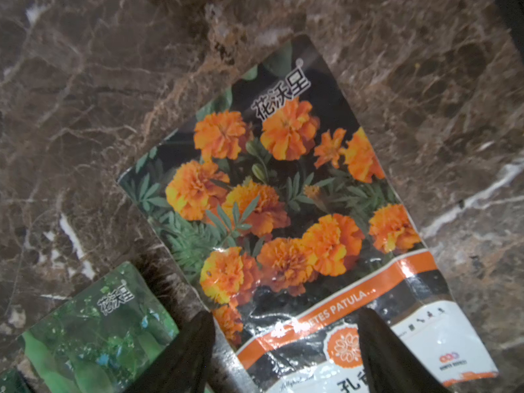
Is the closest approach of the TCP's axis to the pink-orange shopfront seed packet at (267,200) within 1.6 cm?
No.

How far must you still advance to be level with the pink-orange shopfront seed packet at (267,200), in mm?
36 mm.

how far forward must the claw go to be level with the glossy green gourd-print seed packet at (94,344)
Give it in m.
0.018 m.

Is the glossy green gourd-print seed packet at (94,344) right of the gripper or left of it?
Left.

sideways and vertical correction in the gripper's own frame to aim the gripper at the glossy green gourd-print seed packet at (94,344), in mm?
Left: 116 mm / down: 47 mm.

